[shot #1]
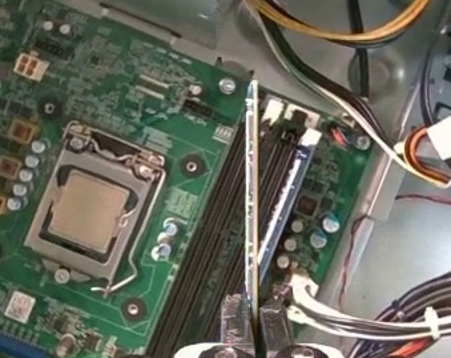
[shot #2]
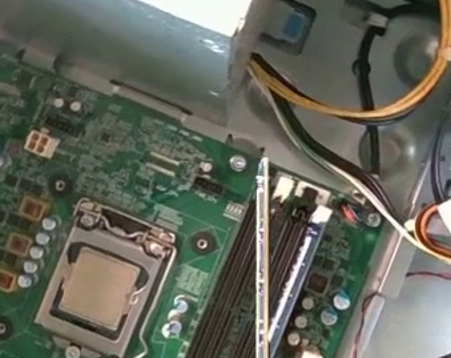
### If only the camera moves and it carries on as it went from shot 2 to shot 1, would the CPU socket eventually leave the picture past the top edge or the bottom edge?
The top edge.

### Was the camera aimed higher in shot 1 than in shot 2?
No.

